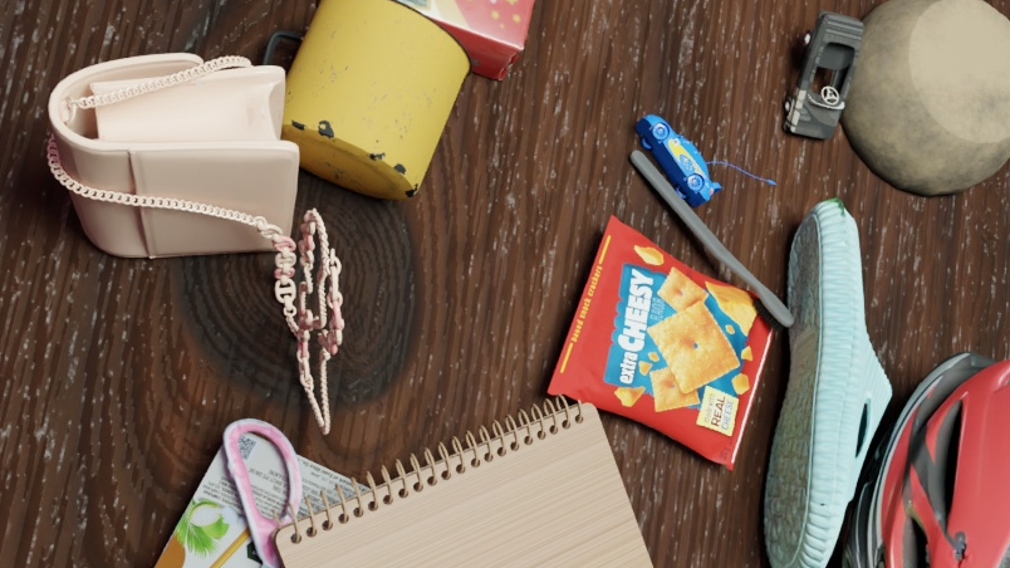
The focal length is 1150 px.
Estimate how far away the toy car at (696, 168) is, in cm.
82.5
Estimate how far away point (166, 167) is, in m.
0.55
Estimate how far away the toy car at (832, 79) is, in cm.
85.9
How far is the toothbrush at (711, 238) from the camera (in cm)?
81.4
